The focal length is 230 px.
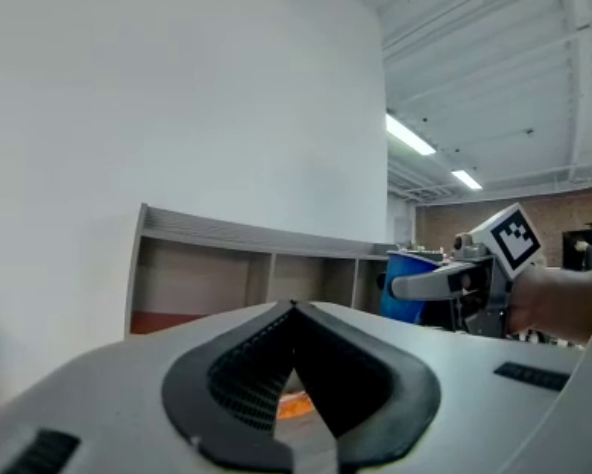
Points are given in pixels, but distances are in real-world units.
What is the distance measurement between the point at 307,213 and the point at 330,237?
0.420 feet

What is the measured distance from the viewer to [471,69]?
139.3 centimetres

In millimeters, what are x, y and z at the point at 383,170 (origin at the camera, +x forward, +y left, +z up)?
(1039, -427, 310)

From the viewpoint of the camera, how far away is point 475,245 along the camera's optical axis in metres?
0.24

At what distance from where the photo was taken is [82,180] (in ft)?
1.37

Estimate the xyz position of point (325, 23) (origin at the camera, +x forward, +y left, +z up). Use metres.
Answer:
(0.814, -0.155, 1.028)

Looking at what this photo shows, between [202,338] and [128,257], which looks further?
[128,257]

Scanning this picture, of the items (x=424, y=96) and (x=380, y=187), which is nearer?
(x=380, y=187)

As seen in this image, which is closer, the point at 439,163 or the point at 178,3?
the point at 178,3

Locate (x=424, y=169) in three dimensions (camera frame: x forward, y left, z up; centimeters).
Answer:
(396.4, -249.9, 122.7)

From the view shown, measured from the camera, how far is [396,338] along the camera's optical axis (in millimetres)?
80

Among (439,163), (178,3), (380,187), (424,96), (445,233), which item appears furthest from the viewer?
(445,233)

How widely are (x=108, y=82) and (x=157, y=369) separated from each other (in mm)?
721

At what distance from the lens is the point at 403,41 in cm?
130.2

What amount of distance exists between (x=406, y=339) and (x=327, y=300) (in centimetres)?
77.1

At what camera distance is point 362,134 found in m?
0.95

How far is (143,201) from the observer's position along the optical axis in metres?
0.51

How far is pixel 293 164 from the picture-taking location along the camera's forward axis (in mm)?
750

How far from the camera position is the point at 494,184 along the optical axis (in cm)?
407.4

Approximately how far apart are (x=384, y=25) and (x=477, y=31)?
2.407ft

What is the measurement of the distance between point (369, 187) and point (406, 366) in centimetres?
99.6

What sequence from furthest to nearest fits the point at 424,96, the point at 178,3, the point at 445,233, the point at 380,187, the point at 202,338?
1. the point at 445,233
2. the point at 424,96
3. the point at 380,187
4. the point at 178,3
5. the point at 202,338

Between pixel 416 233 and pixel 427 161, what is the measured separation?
2.38m
